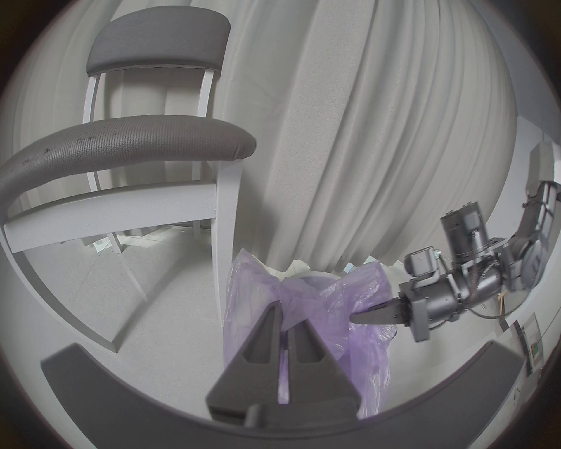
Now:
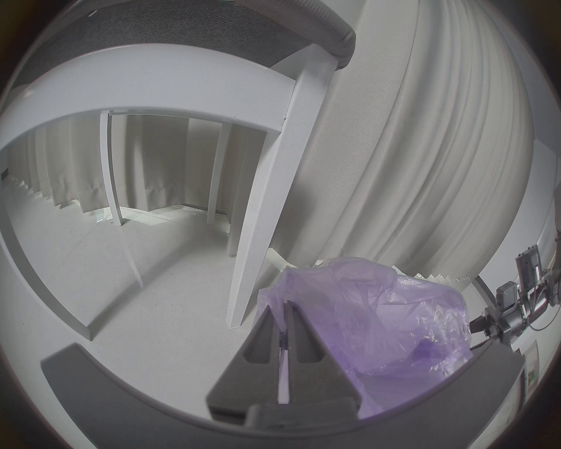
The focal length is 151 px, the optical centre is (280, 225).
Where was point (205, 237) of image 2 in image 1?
[195, 252]
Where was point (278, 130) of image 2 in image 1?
[213, 217]
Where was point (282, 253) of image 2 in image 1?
[261, 258]
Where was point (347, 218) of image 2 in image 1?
[313, 223]
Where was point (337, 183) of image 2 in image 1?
[296, 200]
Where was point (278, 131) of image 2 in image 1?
[213, 218]
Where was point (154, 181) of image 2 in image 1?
hidden
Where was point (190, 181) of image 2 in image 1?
hidden
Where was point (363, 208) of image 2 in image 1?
[326, 214]
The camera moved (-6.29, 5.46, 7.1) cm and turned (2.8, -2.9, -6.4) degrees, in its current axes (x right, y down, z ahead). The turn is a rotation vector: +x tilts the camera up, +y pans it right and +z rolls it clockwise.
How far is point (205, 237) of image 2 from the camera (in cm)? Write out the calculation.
In image 1: (195, 252)
Lens distortion: too large to triangulate
Depth: about 47.0 cm
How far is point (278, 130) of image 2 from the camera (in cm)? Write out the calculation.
In image 1: (213, 217)
Lens distortion: too large to triangulate
Depth: about 9.2 cm
